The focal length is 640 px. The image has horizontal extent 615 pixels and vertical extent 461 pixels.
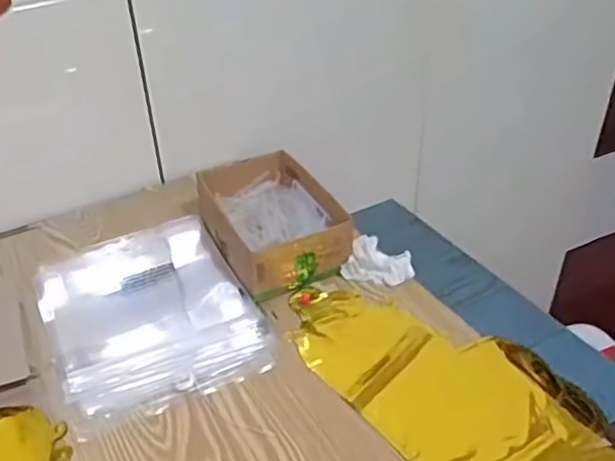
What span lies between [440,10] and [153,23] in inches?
19.80

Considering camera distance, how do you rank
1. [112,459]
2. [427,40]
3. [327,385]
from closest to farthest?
[112,459] → [327,385] → [427,40]

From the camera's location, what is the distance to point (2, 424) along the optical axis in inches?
22.48

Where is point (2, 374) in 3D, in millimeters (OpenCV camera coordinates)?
(-300, 141, 617)

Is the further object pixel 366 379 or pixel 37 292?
pixel 37 292

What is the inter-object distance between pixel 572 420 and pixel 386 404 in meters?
0.17

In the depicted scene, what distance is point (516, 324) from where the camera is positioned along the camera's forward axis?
728 millimetres

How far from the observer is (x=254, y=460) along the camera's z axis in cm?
54.3

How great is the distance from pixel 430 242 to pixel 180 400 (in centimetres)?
38.5

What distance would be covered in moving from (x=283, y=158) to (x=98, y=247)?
259mm

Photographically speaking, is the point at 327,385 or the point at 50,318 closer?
the point at 327,385

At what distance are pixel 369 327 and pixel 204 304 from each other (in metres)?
0.18

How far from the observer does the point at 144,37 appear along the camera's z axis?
0.83 meters

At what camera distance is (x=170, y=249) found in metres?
0.77

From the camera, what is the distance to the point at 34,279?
732 mm

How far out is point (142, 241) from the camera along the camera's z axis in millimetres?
795

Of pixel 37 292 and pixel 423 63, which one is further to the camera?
pixel 423 63

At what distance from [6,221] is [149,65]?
0.30m

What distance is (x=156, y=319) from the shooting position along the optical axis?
68.7cm

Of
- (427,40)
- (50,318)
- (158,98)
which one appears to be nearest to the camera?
(50,318)

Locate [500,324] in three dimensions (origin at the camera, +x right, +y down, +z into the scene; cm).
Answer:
(21.7, 10.7, 73.8)

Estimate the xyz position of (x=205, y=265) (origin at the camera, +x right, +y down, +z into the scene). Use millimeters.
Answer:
(-120, 42, 750)

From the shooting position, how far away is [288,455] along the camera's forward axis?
21.54 inches
